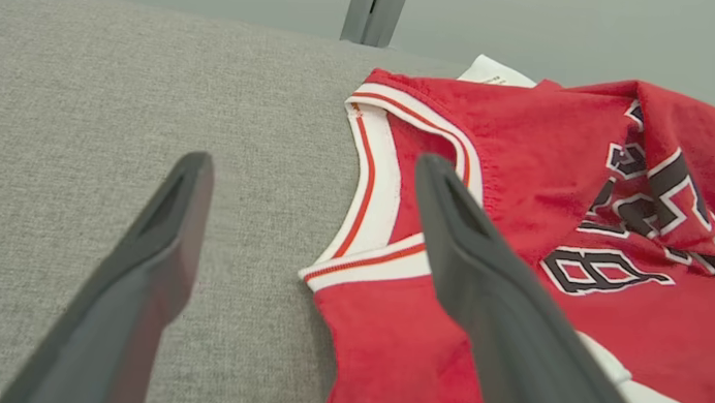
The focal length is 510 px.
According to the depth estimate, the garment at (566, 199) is ten inches from the camera.
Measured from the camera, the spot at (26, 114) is nine inches away.
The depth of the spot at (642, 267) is eleven inches.
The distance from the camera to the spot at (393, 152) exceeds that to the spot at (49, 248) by four inches.
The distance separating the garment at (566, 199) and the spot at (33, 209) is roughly ten inches.
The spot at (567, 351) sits three inches from the camera.
